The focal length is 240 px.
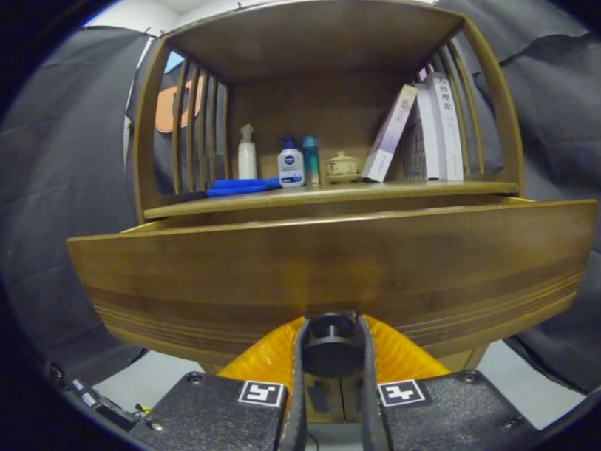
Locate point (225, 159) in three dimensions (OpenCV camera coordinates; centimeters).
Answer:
(-20.5, -19.8, 58.9)

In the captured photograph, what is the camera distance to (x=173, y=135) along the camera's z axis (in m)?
0.363

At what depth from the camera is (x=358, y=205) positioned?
10.32 inches

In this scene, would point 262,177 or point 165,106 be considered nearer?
point 262,177

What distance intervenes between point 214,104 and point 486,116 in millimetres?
992

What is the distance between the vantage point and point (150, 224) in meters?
0.274

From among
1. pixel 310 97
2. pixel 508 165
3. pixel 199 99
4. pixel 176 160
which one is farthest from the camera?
pixel 310 97

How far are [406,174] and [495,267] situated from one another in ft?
1.521

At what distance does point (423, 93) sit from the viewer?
0.362 metres

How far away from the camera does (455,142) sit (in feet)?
1.150

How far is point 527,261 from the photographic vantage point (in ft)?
0.381

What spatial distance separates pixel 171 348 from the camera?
0.169 metres

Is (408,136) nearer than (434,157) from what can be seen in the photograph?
No

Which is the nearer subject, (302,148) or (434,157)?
(434,157)

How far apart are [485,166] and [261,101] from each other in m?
0.565

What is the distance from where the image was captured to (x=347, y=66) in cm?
47.4

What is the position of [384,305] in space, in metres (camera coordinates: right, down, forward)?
(0.052, 0.059, 0.137)

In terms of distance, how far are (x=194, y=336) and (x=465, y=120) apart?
1.813 feet

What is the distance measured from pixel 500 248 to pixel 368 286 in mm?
99

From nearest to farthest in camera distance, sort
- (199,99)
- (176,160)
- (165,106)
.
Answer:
1. (176,160)
2. (199,99)
3. (165,106)

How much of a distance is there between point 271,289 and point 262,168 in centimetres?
51.9

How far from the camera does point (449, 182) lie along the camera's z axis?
0.918 ft

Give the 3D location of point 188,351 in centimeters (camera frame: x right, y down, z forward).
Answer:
(-10.6, 12.7, 16.6)
